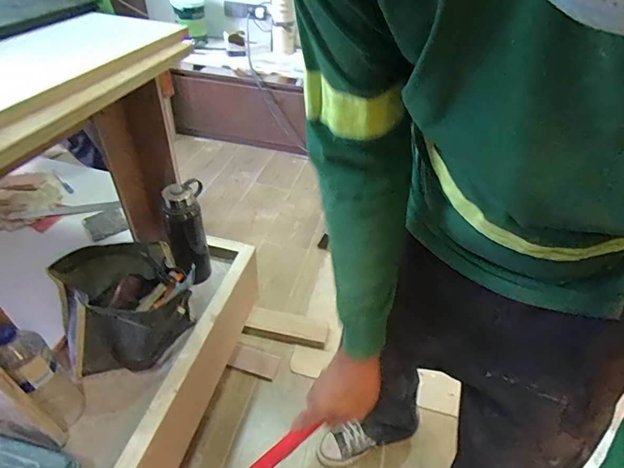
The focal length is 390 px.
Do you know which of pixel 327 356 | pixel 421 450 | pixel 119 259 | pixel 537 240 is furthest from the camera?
pixel 327 356

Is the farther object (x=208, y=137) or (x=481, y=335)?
(x=208, y=137)

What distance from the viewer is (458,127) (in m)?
0.306

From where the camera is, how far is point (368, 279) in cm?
47.0

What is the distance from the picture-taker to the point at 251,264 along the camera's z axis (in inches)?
41.30

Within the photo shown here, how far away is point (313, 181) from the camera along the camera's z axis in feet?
7.046

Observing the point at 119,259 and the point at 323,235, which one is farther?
the point at 323,235

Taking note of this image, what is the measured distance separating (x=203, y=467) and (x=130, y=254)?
2.040ft

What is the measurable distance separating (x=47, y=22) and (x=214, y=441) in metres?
1.072

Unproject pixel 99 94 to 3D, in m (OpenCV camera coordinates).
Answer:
(-0.303, -0.198, 0.556)

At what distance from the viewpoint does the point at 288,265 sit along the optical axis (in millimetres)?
1581

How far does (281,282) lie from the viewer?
1.495 metres

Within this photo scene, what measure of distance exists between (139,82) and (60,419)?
61.7 cm

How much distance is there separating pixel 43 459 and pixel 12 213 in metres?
0.773

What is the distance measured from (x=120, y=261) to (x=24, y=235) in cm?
44.3

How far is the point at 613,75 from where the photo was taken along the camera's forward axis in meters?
0.214

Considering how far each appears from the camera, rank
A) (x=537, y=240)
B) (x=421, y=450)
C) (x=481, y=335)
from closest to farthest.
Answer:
1. (x=537, y=240)
2. (x=481, y=335)
3. (x=421, y=450)

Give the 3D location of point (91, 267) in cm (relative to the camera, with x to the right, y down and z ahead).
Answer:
(-45.4, 6.8, 80.3)

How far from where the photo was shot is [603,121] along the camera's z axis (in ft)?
0.774

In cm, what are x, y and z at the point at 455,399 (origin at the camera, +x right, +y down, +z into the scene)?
(44.5, 51.0, 120.5)

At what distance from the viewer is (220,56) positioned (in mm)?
2228

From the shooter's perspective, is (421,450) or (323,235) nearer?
(421,450)

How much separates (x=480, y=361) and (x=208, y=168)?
1894 mm
